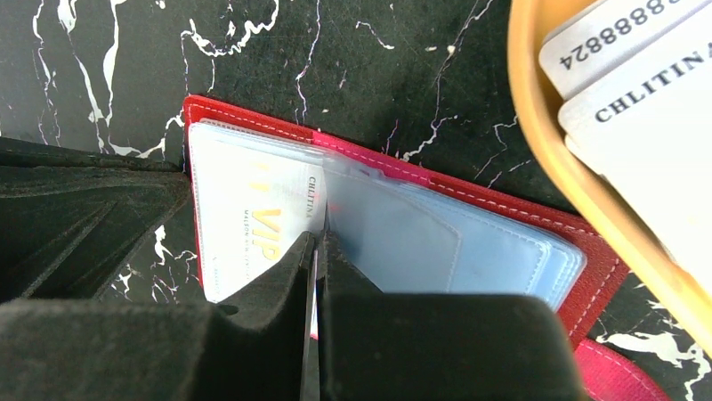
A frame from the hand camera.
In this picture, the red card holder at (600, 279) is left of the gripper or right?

right

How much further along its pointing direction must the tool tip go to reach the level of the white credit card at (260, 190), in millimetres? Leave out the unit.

14

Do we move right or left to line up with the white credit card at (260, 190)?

left

